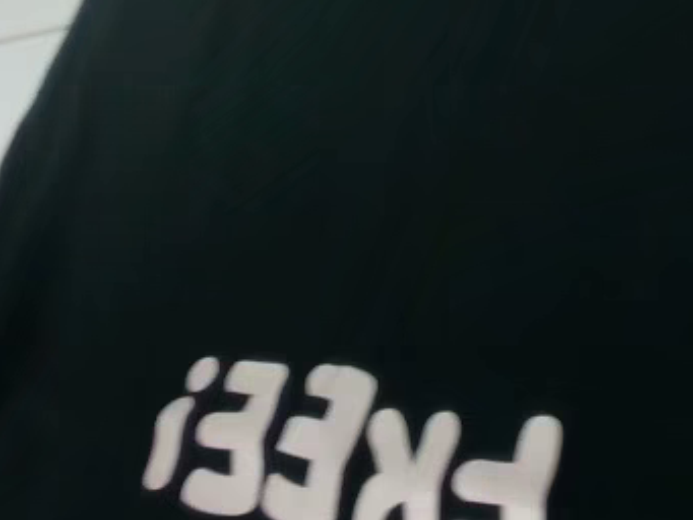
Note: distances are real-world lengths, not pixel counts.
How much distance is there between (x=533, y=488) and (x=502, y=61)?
0.152 m

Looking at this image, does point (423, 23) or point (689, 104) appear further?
point (423, 23)

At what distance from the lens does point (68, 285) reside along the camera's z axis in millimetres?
534

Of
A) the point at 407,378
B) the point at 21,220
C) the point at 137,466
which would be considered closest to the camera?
the point at 407,378

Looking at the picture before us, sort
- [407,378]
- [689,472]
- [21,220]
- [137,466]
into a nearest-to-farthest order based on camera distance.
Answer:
[689,472] < [407,378] < [137,466] < [21,220]

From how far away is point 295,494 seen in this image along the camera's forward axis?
16.02 inches

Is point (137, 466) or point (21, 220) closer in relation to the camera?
point (137, 466)

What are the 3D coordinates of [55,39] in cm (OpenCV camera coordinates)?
(-14.7, -11.3, 63.9)

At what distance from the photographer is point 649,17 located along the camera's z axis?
385 millimetres

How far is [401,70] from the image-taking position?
454 millimetres

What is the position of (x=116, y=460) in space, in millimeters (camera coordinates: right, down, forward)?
(-84, 73, 472)

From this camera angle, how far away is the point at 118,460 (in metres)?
0.472

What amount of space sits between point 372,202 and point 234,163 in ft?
0.275

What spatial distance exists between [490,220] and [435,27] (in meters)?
0.092

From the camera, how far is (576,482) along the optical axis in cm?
33.9

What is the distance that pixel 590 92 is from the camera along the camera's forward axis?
38.9cm

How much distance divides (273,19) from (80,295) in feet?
0.460

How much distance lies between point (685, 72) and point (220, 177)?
0.671 feet

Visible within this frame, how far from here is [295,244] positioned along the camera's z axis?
1.490ft

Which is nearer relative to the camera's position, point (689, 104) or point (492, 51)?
point (689, 104)

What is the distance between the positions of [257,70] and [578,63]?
0.163 meters

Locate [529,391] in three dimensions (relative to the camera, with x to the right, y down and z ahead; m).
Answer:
(0.054, 0.039, 0.360)

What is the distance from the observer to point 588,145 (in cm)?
38.1
